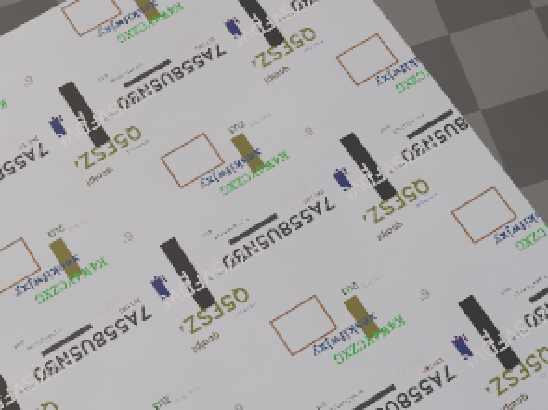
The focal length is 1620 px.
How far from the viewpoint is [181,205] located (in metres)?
0.55

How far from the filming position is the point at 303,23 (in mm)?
573

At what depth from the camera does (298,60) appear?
1.861 ft

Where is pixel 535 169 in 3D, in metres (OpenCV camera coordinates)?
(0.089, -0.012, 0.545)

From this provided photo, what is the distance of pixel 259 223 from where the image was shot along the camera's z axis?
0.54 m

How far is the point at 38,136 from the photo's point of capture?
1.840ft

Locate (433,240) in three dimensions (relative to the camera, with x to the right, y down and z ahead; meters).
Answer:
(0.053, 0.012, 0.536)

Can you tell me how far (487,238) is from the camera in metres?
0.54

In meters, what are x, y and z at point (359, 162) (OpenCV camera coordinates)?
(0.029, -0.015, 0.549)

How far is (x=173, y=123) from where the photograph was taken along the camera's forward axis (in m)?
0.56

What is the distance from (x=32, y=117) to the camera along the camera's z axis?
0.56m

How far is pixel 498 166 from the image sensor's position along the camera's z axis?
0.55 meters
